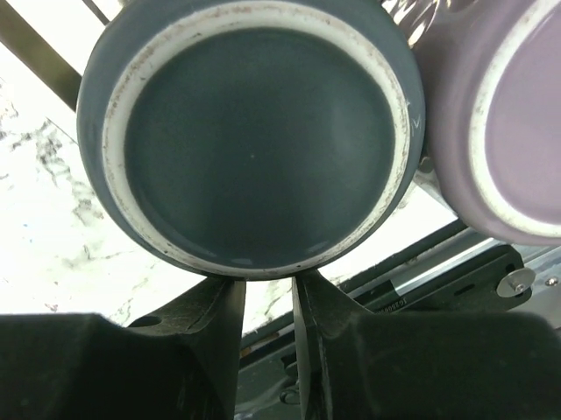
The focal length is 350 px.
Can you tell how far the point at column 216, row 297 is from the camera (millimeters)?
Around 92 mm

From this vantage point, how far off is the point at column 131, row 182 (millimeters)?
Around 81 mm

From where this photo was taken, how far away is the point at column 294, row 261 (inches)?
Around 3.8 in

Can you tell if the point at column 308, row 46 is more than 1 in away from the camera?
Yes

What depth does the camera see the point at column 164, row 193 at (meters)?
Around 0.082 m

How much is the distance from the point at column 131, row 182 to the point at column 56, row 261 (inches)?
Around 6.0 in

